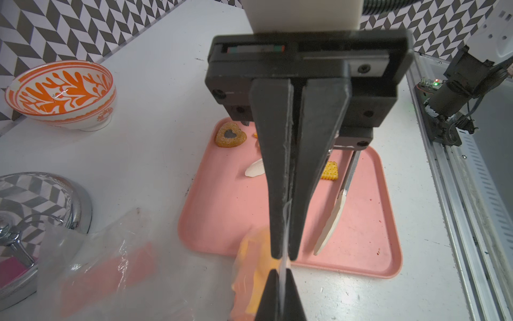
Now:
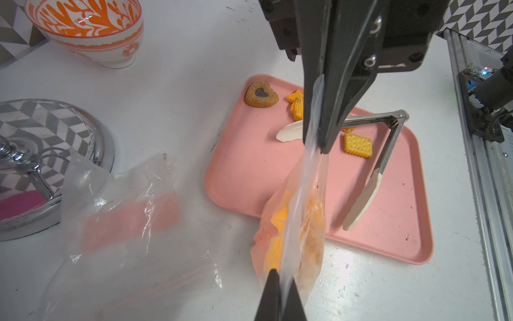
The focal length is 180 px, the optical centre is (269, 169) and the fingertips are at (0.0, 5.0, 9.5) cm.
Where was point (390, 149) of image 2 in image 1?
[352, 170]
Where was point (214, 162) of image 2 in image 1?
[187, 207]
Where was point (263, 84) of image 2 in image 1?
[231, 125]
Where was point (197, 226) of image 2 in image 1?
[172, 273]
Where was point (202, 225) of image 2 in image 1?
[178, 271]
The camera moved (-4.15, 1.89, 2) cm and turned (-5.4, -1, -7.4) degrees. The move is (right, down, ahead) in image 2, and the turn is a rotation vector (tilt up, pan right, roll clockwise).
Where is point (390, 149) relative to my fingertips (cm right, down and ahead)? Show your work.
In image 1: (352, 170)
Lens distortion: small
With the camera's turn undone = (352, 170) rotated by (5.4, 1, 7.4) degrees = (356, 164)
Shift in x = 356 - 390 = -34 px
Pixels from centre = 356 - 269 = 87 px
Depth = (focal length * move right - pixels from centre * move ahead) / shift = (180 * (-4.15) - 87 * 2) / (-34) = (-747 - 174) / (-34) = -921 / (-34) = 27.1 cm
Right of the camera = (x - centre x) * depth / focal length = (390 - 269) * 27.1 / 180 = 18.2 cm
Down from the camera = (y - centre y) * depth / focal length = (149 - 169) * 27.1 / 180 = -3.0 cm
Offset = (right, down, depth) - fingertips = (18.2, -3.0, 27.1) - (0.0, 5.0, 9.5) = (18.2, -8.0, 17.6) cm
Would the fingertips close on that exact spot? no
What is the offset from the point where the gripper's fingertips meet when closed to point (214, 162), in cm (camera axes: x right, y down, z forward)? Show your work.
In image 1: (187, 207)
Lens distortion: small
With the camera's turn undone = (187, 207) rotated by (5.4, 1, 7.4) degrees = (189, 179)
Shift in x = 189 - 214 = -25 px
Pixels from centre = 189 - 269 = -80 px
Depth = (focal length * move right - pixels from centre * move ahead) / shift = (180 * (-4.15) - (-80) * 2) / (-25) = (-747 - (-160)) / (-25) = -587 / (-25) = 23.5 cm
Right of the camera = (x - centre x) * depth / focal length = (214 - 269) * 23.5 / 180 = -7.2 cm
Down from the camera = (y - centre y) * depth / focal length = (162 - 169) * 23.5 / 180 = -0.9 cm
Offset = (right, down, depth) - fingertips = (-7.2, -0.9, 23.5) - (0.0, 5.0, 9.5) = (-7.2, -5.9, 14.0) cm
Would the fingertips close on that exact spot? no
